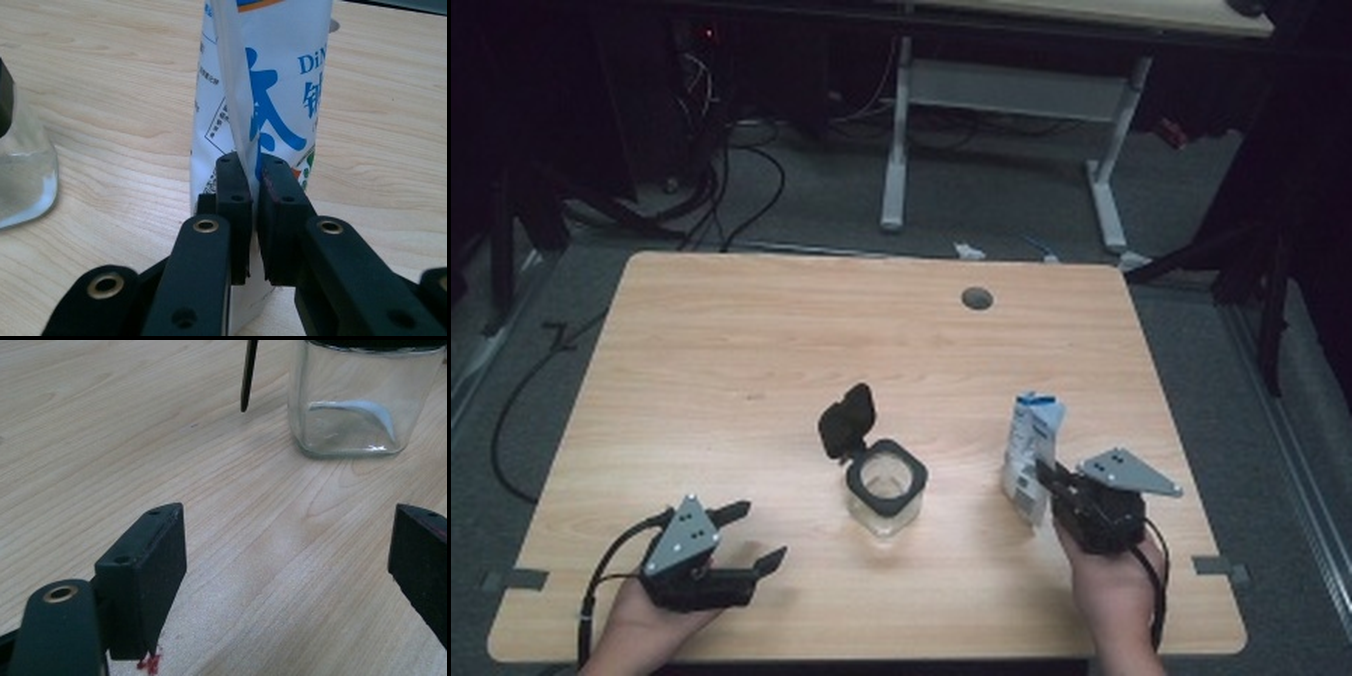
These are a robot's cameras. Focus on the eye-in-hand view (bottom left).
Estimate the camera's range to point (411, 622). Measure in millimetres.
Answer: Approx. 121 millimetres.
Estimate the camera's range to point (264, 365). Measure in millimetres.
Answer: Approx. 290 millimetres.
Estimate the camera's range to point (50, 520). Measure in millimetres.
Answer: Approx. 171 millimetres.
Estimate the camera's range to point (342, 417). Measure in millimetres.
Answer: Approx. 171 millimetres.
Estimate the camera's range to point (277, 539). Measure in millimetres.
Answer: Approx. 154 millimetres.
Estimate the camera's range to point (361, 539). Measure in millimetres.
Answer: Approx. 151 millimetres.
